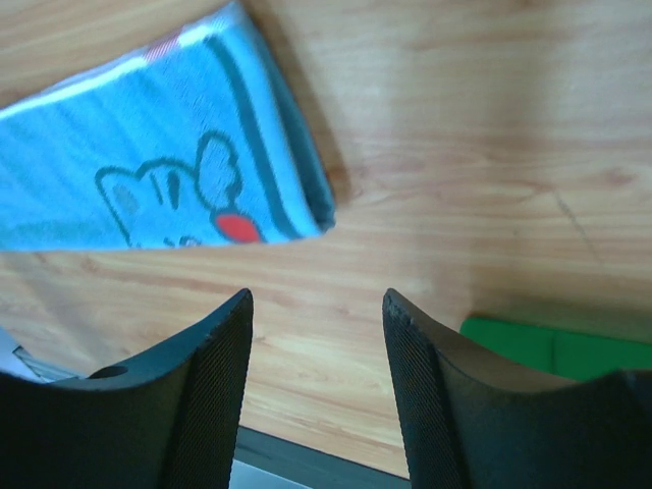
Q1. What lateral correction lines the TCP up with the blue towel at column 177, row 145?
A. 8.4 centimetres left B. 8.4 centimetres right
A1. A.

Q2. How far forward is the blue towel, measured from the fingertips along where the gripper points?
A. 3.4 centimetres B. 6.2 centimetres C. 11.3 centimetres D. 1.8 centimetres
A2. C.

